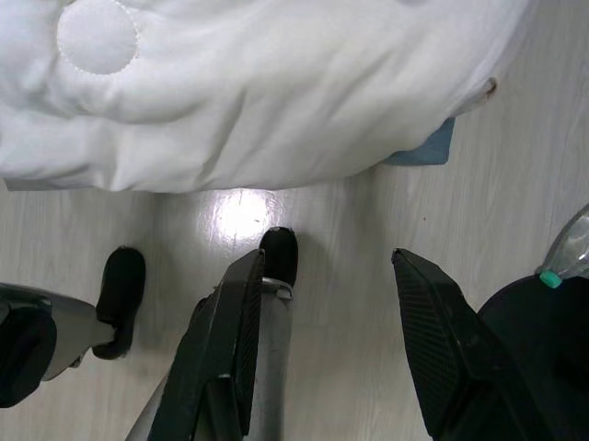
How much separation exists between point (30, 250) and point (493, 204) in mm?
731

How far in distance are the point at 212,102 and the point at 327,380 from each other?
1.814ft

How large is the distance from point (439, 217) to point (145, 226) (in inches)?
18.18

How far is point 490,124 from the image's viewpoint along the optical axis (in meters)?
0.558

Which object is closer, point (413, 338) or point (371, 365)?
point (413, 338)

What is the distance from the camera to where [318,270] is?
1.954ft

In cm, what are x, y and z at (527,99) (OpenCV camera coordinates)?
(35.5, -17.5, 55.3)

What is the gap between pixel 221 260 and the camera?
587mm

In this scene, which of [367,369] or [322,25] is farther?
[367,369]

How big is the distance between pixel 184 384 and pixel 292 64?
14.6 cm

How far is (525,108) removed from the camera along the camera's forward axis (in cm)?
55.4

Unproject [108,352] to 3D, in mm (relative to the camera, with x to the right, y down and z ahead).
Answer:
(-269, 200, 531)

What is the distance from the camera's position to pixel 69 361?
1.298 feet

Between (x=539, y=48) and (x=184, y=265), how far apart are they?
0.639m

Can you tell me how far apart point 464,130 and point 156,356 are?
0.608 meters

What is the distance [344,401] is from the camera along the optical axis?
0.614 metres

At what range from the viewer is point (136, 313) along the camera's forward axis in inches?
23.52

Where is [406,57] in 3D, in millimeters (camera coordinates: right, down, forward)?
(56, -78, 182)

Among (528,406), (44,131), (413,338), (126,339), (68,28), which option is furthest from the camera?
(126,339)

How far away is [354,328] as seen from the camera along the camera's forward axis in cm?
60.2

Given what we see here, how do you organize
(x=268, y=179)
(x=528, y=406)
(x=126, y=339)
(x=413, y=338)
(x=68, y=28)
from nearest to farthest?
(x=528, y=406) → (x=413, y=338) → (x=68, y=28) → (x=268, y=179) → (x=126, y=339)

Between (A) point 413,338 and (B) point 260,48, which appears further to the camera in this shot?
(B) point 260,48

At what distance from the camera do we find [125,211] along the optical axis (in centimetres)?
57.7
